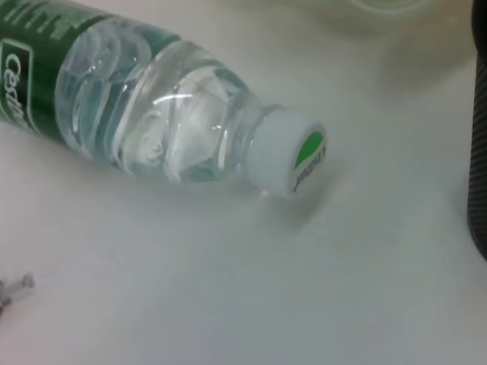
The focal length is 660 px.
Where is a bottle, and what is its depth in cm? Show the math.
Pixel: (132, 95)
Edges: (112, 164), (162, 30)
Size in pixels = √((162 − 112)² + (164 − 30)²) = 143 px
Physical size ≈ 5.6 cm
Depth = focal length × physical size / size in pixels = 660 × 5.6 / 143 = 25.8 cm
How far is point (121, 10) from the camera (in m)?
0.349
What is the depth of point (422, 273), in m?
0.253
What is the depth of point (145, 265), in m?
0.272
